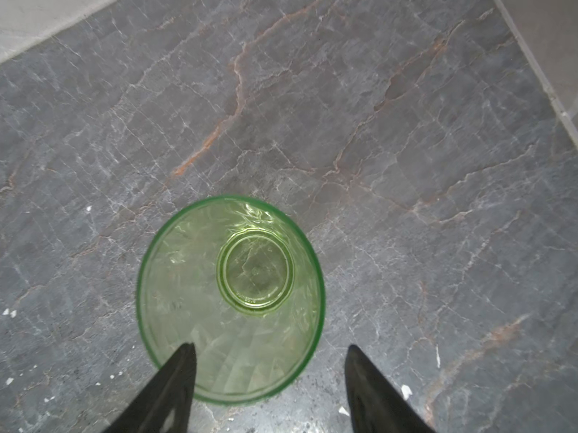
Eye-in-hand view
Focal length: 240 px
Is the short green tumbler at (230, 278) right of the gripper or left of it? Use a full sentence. The short green tumbler at (230, 278) lies to the gripper's left.
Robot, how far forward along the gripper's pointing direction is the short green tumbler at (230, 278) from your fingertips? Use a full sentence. Along the gripper's pointing direction, the short green tumbler at (230, 278) lies ahead of the fingertips by 3.7 in.
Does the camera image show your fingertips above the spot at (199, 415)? Yes.
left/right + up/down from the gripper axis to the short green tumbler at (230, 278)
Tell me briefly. You'd move 1.2 in to the left and 1.7 in down.
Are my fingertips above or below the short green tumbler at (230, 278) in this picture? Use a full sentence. In the picture, the fingertips are below the short green tumbler at (230, 278).
